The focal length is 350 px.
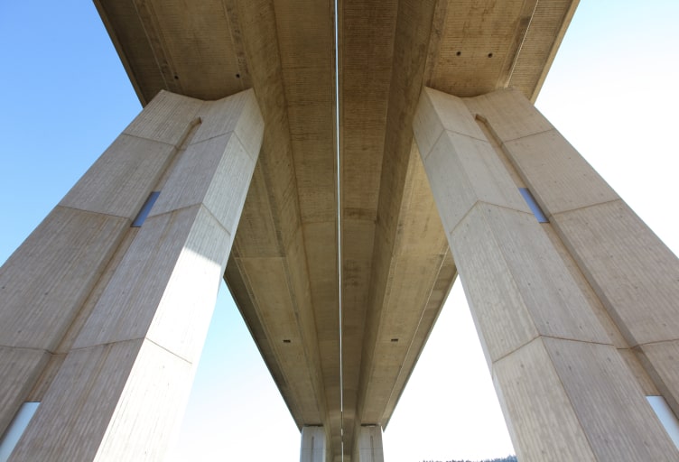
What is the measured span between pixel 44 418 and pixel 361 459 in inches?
732

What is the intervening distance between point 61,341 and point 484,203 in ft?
14.9

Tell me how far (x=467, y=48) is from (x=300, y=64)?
2.98 m

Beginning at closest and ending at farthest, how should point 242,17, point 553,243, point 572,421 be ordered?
point 572,421 → point 553,243 → point 242,17

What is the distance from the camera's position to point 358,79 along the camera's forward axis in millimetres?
7102

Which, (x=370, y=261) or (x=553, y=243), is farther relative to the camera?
(x=370, y=261)

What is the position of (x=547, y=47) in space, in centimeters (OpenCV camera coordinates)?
(367, -324, 625)

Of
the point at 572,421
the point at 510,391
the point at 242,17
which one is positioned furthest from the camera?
the point at 242,17

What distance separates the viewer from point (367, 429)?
62.2ft

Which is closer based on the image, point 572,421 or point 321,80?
point 572,421

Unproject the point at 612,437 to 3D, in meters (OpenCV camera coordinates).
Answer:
(1.84, 1.39, 2.38)

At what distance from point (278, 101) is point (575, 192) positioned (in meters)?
5.33

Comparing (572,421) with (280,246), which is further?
(280,246)

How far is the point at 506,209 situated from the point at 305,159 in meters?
5.05

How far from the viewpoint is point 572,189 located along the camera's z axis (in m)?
4.42

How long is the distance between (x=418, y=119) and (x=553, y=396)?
479cm

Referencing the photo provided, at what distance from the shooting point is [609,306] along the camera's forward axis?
3.42 metres

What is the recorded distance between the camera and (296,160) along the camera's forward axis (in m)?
8.16

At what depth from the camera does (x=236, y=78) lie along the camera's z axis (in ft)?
19.9

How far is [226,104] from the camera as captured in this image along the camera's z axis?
19.7 feet

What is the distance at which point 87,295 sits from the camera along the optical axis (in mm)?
3709

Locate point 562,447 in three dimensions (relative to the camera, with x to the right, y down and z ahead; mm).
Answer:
(1547, 1503, 2463)

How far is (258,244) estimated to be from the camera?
8.81 m
